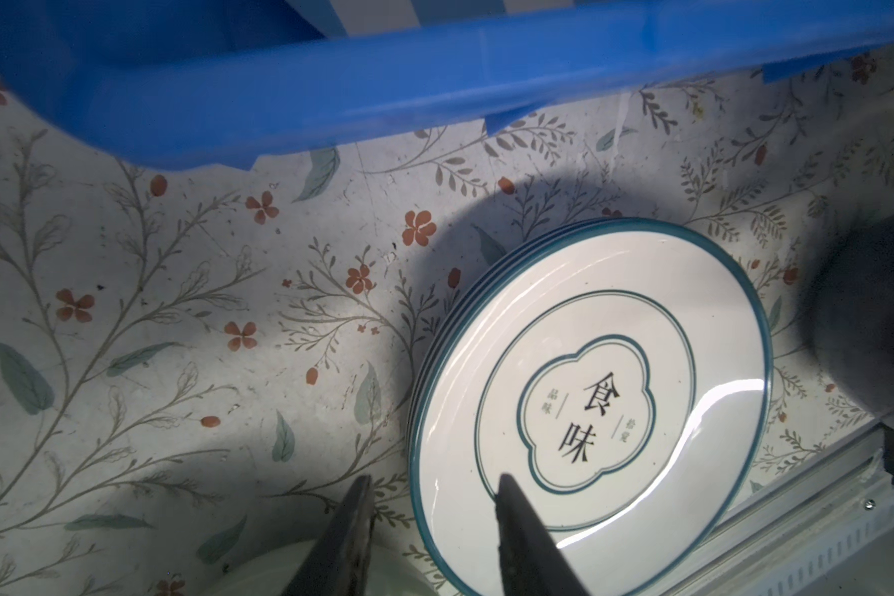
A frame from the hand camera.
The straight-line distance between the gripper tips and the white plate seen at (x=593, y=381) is 124 mm.
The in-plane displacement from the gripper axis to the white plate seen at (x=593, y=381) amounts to 88 mm right and 30 mm down.
